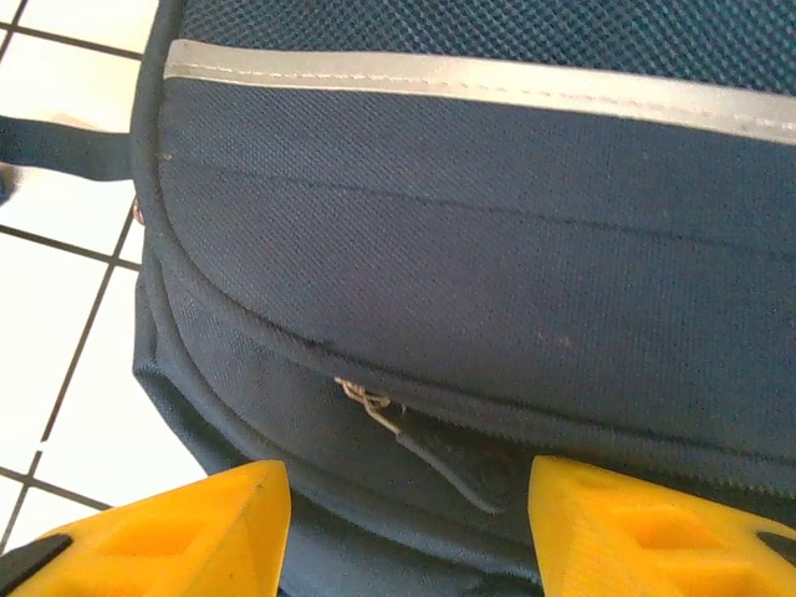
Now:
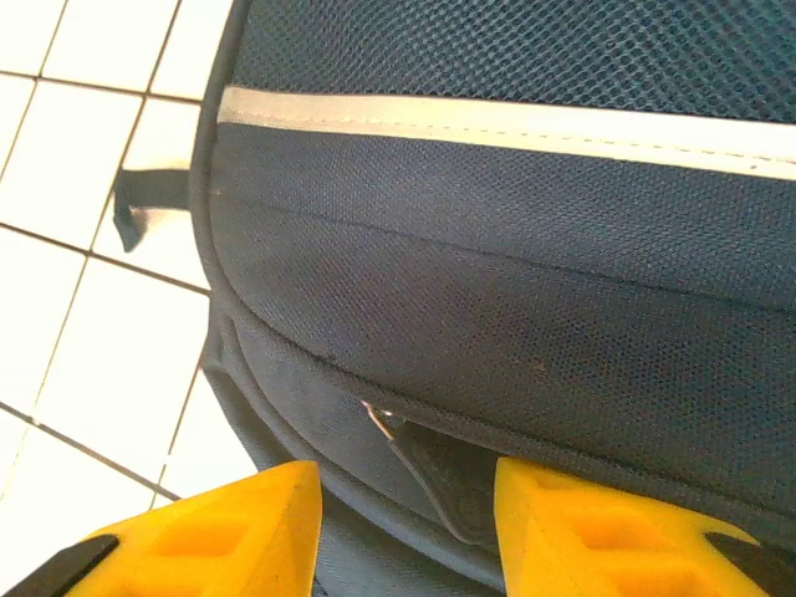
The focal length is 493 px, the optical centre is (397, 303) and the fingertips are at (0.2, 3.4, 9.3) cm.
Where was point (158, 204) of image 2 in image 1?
[37, 161]
